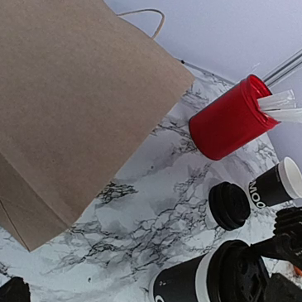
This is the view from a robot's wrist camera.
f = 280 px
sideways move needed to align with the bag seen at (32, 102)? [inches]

Around 3.7 in to the left.

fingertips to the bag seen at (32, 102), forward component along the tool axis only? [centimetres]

14.8 cm or so.

